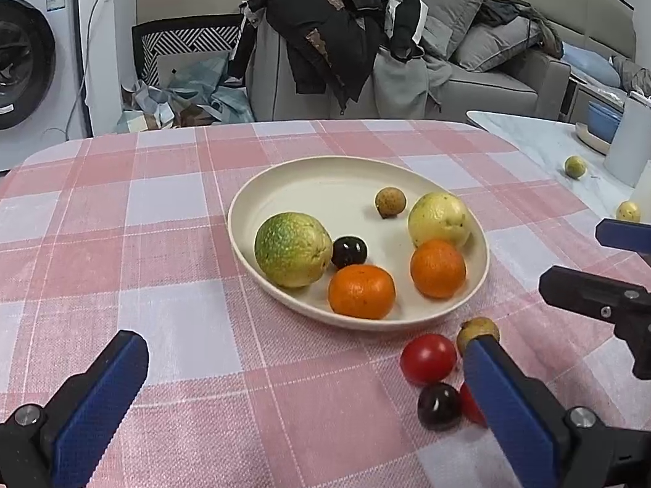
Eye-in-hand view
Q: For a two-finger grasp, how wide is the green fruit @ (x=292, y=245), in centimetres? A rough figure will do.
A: That'd be about 5 centimetres.
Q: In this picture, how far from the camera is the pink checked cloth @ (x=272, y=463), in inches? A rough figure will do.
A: Roughly 6 inches.
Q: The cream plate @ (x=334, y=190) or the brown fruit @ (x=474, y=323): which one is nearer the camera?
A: The brown fruit is in front.
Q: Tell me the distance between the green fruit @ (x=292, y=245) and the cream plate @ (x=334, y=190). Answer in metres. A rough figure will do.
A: The distance is about 0.13 metres.
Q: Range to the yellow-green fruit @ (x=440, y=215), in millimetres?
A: 253 millimetres from the camera.
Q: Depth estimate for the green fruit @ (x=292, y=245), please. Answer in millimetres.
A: Around 217 millimetres.
